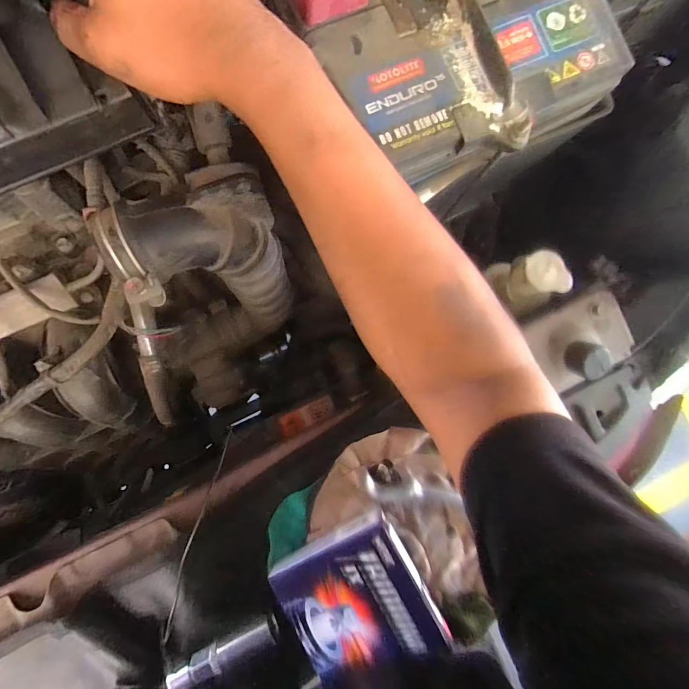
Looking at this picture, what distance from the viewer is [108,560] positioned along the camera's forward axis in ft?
0.920

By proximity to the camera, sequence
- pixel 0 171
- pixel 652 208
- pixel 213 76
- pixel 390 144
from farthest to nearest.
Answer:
pixel 652 208 > pixel 0 171 > pixel 390 144 > pixel 213 76

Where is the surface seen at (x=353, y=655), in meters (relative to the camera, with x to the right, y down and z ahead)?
(0.007, 0.227, 0.266)

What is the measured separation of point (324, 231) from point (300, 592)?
25.9 centimetres

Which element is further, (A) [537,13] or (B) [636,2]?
(B) [636,2]

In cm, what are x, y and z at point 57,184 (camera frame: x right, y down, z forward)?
(-24.5, -13.6, 31.1)

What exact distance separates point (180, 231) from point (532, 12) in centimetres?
29.6

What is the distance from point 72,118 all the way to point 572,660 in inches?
18.51

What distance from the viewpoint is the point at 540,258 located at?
312 millimetres

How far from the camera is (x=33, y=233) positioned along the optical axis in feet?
1.099

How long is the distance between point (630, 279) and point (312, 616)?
428 mm

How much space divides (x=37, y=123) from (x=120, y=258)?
0.162 meters

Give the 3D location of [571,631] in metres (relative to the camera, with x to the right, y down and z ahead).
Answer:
(0.102, 0.129, 0.163)

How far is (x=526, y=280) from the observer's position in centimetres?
32.1

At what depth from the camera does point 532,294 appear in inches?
12.72

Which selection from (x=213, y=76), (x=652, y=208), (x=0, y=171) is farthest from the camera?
(x=652, y=208)

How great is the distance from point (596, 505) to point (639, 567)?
2.6cm

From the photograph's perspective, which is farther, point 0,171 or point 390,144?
point 0,171

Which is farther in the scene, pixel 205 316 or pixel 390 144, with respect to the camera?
pixel 205 316

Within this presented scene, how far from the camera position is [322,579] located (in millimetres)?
269

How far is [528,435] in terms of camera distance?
0.624ft

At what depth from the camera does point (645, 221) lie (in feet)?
1.162

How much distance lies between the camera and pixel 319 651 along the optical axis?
269 mm
